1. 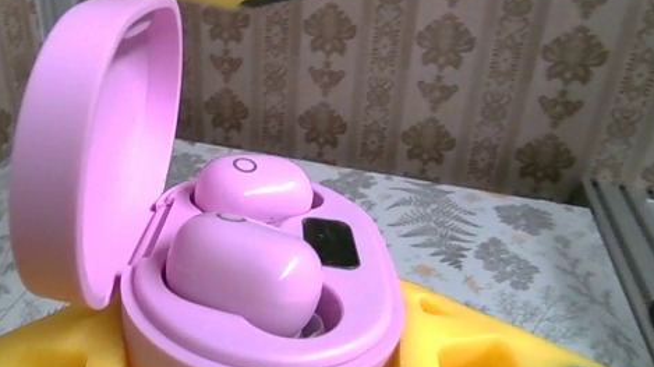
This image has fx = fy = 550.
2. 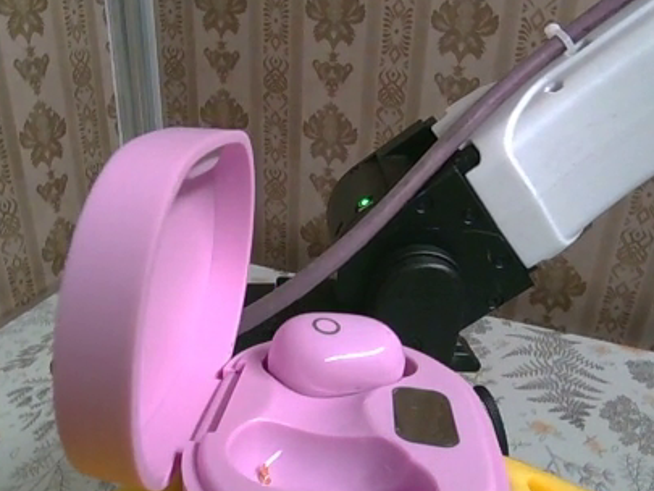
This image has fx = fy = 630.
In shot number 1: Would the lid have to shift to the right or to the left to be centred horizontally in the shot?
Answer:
Right.
